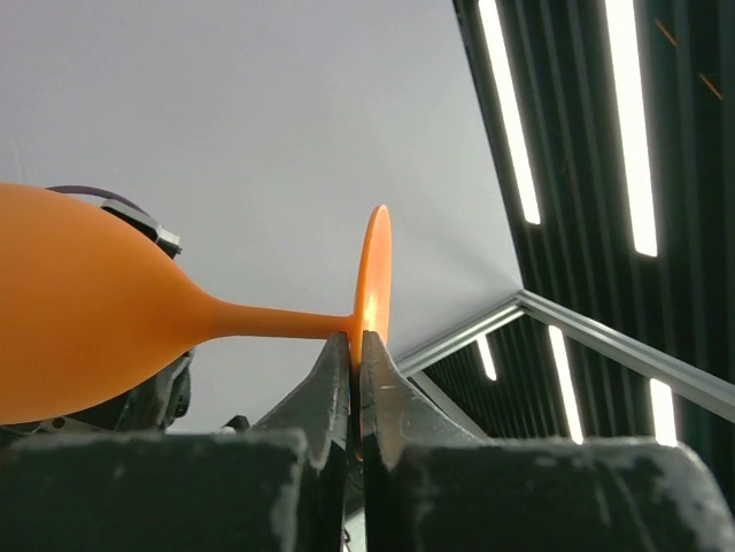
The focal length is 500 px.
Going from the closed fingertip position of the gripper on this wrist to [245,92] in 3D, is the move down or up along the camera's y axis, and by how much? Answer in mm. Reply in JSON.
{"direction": "up", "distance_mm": 279}

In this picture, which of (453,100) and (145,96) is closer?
(145,96)

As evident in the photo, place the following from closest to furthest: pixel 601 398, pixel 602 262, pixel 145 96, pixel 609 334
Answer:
pixel 145 96
pixel 609 334
pixel 602 262
pixel 601 398

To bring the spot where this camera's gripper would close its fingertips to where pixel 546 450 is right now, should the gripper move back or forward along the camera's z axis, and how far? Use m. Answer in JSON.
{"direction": "back", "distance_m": 0.116}

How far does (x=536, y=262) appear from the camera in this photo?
3.010 m

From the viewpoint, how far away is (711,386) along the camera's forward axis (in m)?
0.635

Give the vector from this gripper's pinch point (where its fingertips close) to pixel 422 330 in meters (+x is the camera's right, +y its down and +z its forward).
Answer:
(0.104, 0.082, 0.776)

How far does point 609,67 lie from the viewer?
78.70 inches

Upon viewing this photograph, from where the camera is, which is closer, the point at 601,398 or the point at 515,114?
the point at 515,114

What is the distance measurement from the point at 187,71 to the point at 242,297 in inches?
13.17

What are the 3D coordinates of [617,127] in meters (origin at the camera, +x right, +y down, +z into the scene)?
(1.051, -0.626, 2.083)

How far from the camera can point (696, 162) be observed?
178.0cm

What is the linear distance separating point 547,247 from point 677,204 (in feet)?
3.050

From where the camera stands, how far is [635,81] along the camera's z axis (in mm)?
1845

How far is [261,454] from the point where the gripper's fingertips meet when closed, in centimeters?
11.5

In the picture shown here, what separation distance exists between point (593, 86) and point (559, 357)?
1742 millimetres

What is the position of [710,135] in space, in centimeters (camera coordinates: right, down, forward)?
(119.4, -49.0, 172.0)

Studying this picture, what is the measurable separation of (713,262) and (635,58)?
836 millimetres

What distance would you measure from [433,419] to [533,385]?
3982 millimetres

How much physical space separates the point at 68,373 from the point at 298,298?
2.252 feet

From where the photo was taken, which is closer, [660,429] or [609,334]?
[609,334]

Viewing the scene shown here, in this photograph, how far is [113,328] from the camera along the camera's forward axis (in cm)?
14.0

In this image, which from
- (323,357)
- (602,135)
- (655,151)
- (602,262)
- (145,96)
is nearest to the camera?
(323,357)

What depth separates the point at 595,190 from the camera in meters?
2.332

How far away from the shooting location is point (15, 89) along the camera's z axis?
23.87 inches

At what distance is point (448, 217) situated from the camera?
2.885ft

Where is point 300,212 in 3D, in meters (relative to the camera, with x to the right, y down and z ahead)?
(-0.106, -0.100, 0.780)
